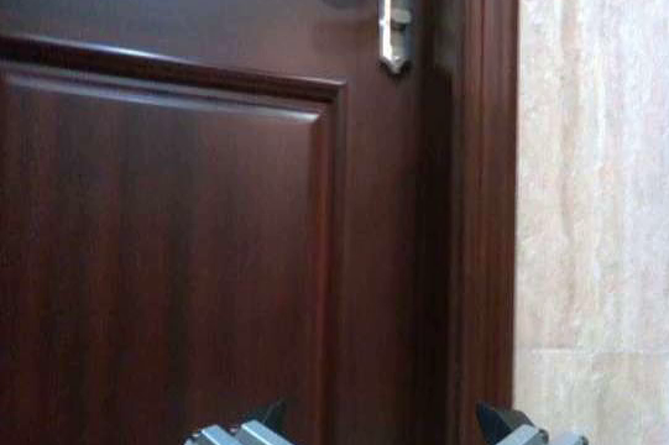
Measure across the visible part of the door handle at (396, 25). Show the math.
True span ≈ 4.3 cm
Edges: (379, 25), (409, 25)
Span in pixels = 409 - 379 = 30 px
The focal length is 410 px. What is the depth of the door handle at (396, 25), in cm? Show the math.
Depth = focal length · true span / span in pixels = 410 · 4.3 / 30 = 58.8 cm
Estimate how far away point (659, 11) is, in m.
0.545
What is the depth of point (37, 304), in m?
0.486
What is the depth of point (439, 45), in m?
0.537
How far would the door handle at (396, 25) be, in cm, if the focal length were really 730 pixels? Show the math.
Depth = focal length · true span / span in pixels = 730 · 4.3 / 30 = 104.6 cm
